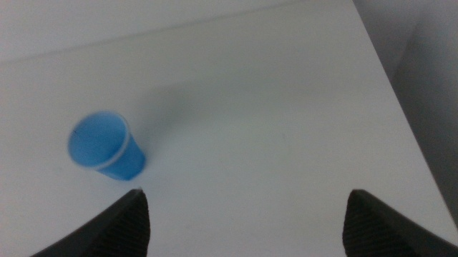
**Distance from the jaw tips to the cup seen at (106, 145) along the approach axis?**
around 281 millimetres

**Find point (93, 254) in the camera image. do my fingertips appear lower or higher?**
higher

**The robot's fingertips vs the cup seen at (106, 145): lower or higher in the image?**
lower

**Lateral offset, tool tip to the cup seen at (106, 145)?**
164 millimetres left

